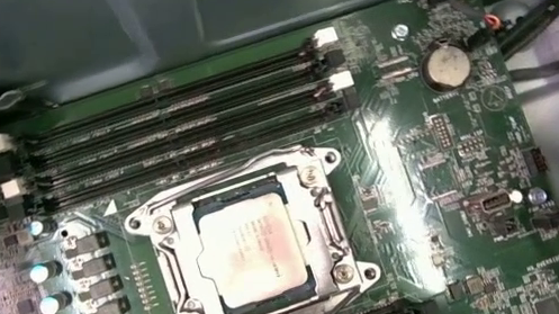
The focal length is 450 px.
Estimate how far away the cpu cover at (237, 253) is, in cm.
20.2
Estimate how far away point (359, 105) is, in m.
0.192
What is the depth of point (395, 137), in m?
0.209
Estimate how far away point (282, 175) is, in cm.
20.1
